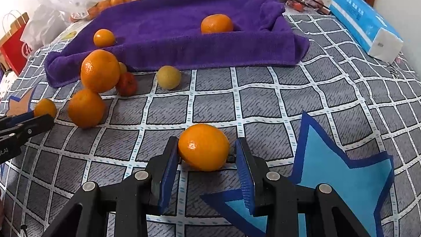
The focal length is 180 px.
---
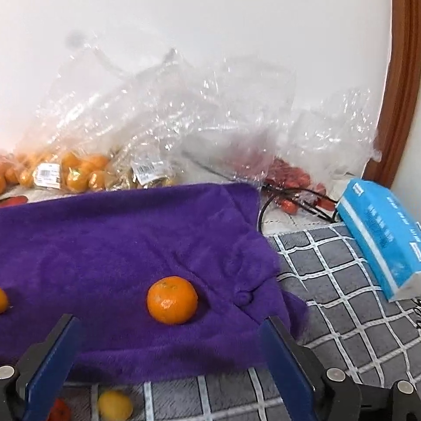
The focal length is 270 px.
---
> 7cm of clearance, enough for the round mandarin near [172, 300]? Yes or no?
Yes.
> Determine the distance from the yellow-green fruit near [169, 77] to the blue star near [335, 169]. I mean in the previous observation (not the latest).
16.6cm.
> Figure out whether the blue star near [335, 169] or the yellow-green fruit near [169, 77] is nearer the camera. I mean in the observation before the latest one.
The blue star.
